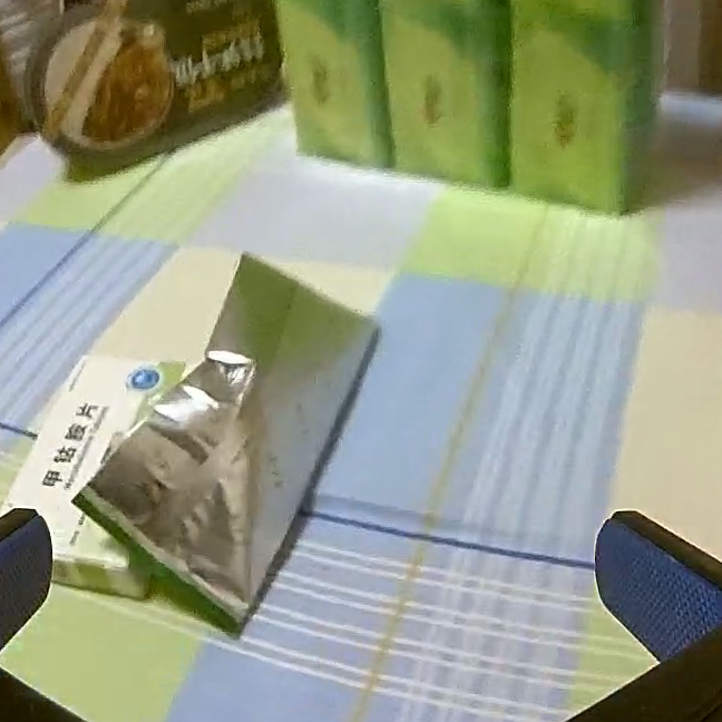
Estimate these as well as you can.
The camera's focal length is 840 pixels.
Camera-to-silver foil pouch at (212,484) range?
33.0cm
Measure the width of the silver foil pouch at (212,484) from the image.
7.4cm
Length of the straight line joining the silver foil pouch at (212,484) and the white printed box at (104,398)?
9.4cm
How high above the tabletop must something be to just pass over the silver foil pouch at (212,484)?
6.1cm
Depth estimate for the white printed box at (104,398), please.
39.4cm
